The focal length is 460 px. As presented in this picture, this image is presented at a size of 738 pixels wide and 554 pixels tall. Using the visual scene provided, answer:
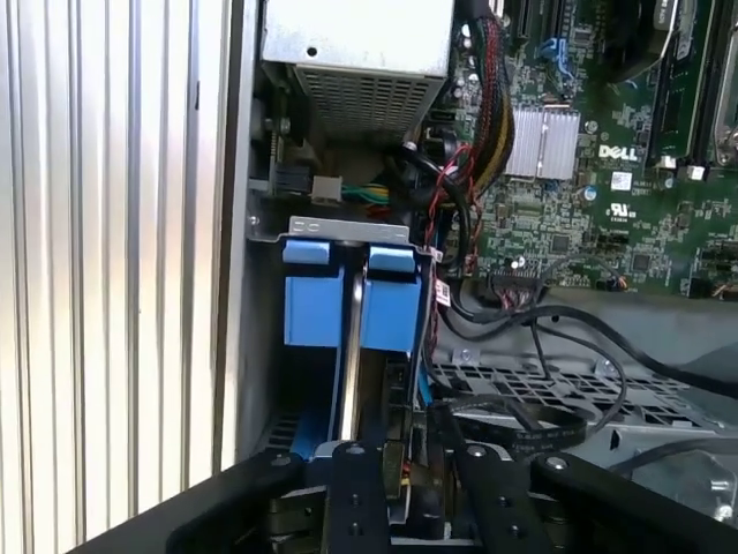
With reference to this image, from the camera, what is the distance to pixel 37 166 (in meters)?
0.305

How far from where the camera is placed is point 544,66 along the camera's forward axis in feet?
0.955

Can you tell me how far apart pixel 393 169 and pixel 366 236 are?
0.107 metres

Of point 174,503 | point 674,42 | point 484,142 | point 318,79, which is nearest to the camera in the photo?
point 174,503

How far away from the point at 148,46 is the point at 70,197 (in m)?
0.114

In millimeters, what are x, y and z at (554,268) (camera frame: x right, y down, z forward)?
(127, -10, 311)

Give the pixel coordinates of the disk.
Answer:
[352, 335]

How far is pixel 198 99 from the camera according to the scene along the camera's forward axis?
308mm

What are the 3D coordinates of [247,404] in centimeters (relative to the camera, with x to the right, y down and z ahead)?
(-5.3, 5.3, 19.9)

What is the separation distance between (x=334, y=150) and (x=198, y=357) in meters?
0.173

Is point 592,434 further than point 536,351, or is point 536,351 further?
point 536,351

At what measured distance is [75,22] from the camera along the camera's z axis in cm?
29.7

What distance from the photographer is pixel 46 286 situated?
0.313 metres

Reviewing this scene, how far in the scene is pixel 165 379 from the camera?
1.069 feet

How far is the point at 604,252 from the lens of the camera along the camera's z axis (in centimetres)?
31.2

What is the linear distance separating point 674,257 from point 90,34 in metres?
0.424

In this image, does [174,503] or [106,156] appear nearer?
[174,503]

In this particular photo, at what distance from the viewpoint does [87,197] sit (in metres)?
0.309
